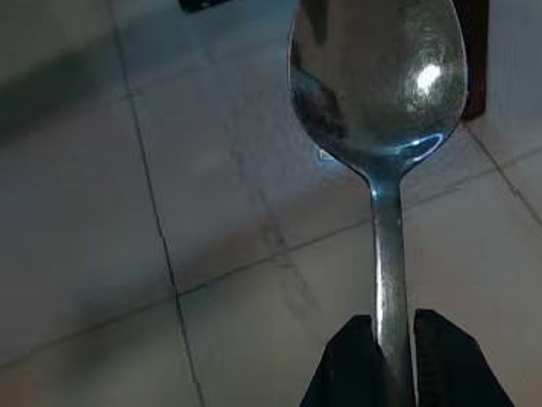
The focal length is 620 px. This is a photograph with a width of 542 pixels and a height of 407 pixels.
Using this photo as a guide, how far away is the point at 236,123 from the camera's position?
118.1cm

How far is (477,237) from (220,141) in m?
0.507

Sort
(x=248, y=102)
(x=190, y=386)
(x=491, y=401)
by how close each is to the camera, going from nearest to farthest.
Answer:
(x=491, y=401) < (x=190, y=386) < (x=248, y=102)

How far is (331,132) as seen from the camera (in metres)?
0.135

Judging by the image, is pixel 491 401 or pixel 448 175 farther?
pixel 448 175

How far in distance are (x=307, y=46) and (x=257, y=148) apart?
985mm

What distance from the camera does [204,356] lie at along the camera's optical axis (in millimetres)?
876

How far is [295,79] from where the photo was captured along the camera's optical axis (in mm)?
140

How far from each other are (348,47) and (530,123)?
957 mm

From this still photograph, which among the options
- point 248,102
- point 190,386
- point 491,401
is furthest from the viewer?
point 248,102

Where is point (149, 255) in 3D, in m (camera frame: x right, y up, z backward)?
(-0.197, -0.087, -1.022)

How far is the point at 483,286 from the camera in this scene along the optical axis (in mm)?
826

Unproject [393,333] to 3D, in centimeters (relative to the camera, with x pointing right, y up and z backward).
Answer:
(1.9, -2.0, -9.3)

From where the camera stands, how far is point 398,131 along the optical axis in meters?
0.127

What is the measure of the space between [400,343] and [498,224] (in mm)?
852

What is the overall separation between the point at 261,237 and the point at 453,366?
35.56 inches

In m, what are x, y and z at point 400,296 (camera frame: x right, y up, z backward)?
(0.022, -0.016, -0.103)

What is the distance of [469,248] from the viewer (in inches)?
34.21

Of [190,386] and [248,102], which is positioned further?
[248,102]

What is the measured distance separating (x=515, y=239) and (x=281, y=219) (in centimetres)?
36.2

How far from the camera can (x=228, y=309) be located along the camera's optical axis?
915 mm

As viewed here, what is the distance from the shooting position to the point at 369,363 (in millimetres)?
84

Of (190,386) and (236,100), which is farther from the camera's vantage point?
(236,100)
